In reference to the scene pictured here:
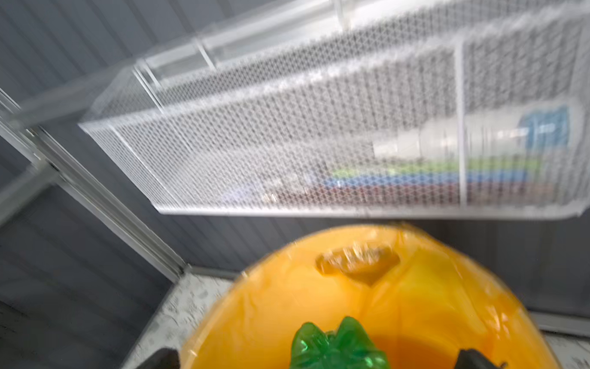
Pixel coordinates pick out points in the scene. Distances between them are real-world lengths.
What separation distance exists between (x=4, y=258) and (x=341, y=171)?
681 millimetres

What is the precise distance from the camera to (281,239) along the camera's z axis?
1.866 feet

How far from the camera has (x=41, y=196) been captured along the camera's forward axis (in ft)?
2.050

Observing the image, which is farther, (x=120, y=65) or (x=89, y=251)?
(x=89, y=251)

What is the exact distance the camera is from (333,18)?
0.228 meters

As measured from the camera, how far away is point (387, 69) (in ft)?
0.446

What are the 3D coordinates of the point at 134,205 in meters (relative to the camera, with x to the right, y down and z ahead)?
(-0.371, 0.049, 0.706)

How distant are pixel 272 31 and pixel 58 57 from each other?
0.358 m

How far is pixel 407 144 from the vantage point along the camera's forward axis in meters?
0.212

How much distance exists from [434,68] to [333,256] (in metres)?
0.197

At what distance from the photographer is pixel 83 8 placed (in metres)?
0.359

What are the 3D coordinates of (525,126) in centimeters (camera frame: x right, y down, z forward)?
(12.3, -2.9, 14.5)

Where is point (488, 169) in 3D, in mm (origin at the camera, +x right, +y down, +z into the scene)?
(118, -9, 168)

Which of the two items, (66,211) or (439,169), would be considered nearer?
(439,169)

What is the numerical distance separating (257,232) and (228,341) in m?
0.316

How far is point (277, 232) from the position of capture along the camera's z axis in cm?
55.3

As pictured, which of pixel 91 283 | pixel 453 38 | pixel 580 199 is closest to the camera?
pixel 453 38

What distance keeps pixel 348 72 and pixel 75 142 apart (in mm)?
636

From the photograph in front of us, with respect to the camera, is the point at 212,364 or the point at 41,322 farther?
the point at 41,322

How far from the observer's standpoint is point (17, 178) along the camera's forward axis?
0.594 m

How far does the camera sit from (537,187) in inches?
6.00

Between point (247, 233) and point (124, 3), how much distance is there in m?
0.393

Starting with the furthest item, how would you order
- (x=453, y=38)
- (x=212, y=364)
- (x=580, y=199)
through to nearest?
1. (x=212, y=364)
2. (x=580, y=199)
3. (x=453, y=38)
